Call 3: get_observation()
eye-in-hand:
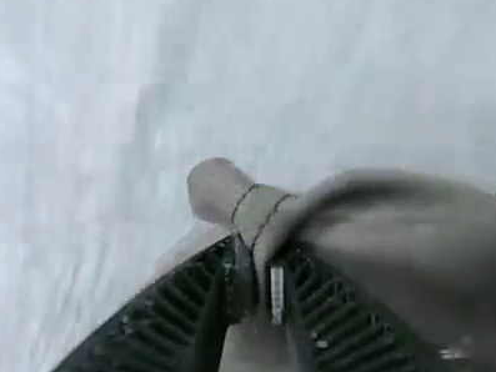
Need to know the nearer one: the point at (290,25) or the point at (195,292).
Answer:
The point at (195,292)
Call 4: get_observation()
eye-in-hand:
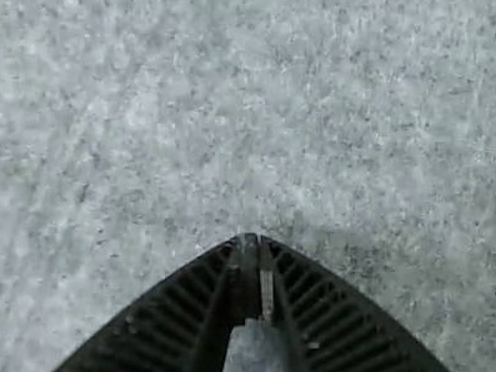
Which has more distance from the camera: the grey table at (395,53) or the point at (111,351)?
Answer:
The grey table at (395,53)
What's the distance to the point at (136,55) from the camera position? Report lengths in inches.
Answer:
About 5.5 inches
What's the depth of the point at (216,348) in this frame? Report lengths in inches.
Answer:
About 4.2 inches
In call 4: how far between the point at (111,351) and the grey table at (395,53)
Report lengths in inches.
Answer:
About 3.6 inches
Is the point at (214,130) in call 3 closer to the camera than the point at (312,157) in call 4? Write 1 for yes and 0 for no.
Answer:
0
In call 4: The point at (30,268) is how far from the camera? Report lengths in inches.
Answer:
About 5.5 inches
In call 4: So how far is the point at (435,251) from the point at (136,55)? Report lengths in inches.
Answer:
About 3.4 inches
